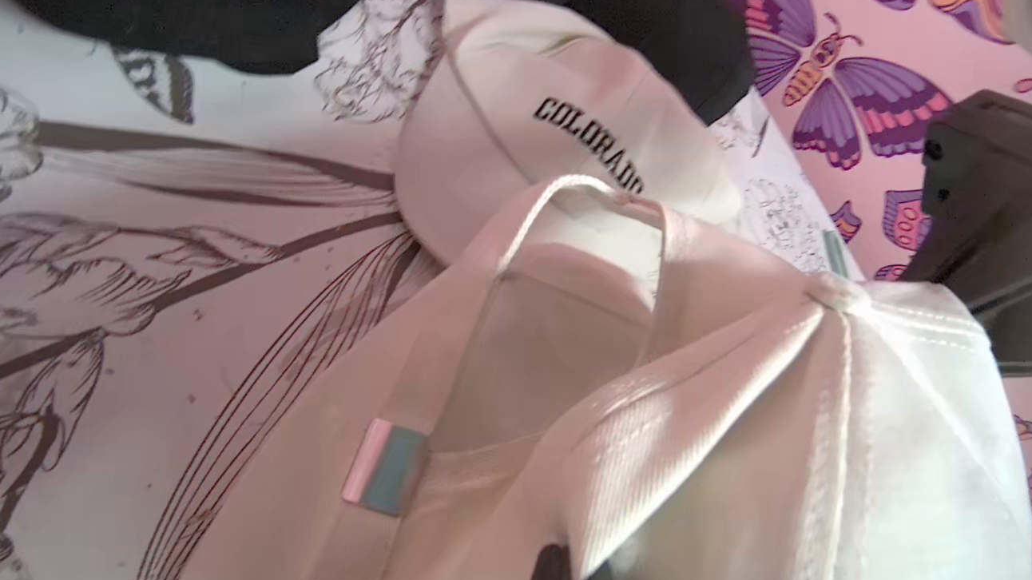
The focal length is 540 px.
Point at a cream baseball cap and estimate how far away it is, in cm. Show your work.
Position in the image: (539, 105)
Edge pixels: (401, 134), (679, 96)
Size in pixels = √((679 - 401)² + (134 - 96)²) = 281 px
Physical size ≈ 17.2 cm
Depth = focal length × physical size / size in pixels = 540 × 17.2 / 281 = 33.1 cm
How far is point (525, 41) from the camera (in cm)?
33.6
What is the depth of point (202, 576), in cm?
18.0
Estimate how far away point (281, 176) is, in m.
0.252
